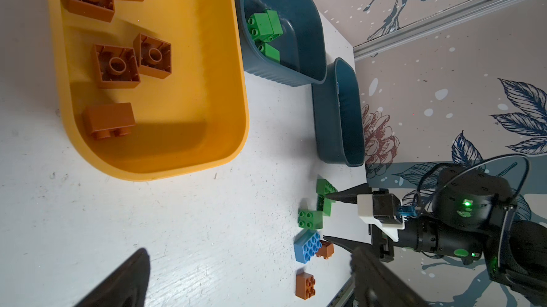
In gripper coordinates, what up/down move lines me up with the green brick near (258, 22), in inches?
Move the gripper 3.7 inches up.

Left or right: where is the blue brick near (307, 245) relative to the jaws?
Pretty sure it's right.

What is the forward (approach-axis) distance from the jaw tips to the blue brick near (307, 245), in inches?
Estimated 8.0 inches.

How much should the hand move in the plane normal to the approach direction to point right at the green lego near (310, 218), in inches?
Move the gripper 4.6 inches right and 8.4 inches down.

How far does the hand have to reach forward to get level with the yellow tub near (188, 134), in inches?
The yellow tub near (188, 134): 6.6 inches.

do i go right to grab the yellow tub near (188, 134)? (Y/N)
N

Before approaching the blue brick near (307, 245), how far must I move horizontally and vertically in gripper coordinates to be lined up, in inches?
Aligning the claw with the blue brick near (307, 245) in the tool frame takes 4.4 inches right and 10.0 inches down.

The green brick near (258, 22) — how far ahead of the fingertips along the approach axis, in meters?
About 0.307 meters along the axis.

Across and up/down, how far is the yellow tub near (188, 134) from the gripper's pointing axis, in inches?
Move 2.8 inches left and 0.8 inches down.

